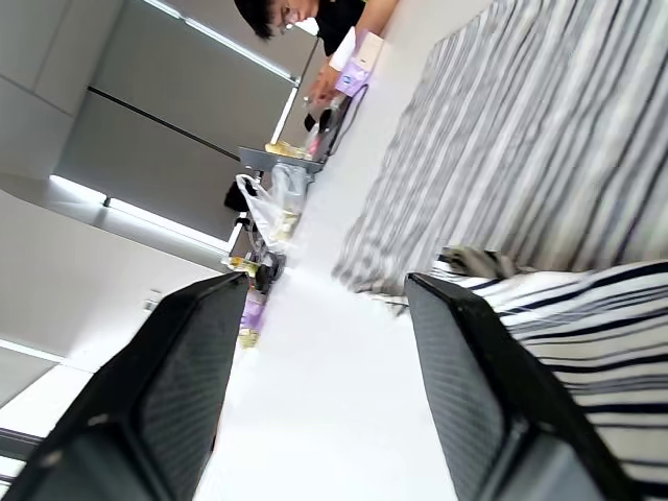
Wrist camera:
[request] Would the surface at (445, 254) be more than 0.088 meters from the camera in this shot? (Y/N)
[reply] Y.
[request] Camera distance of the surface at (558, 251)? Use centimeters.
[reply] 15.2
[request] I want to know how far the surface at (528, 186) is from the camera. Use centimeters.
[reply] 18.6
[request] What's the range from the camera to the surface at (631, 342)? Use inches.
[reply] 4.2
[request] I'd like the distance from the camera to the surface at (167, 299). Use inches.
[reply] 2.9
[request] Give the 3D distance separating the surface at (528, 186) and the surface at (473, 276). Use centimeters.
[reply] 6.9
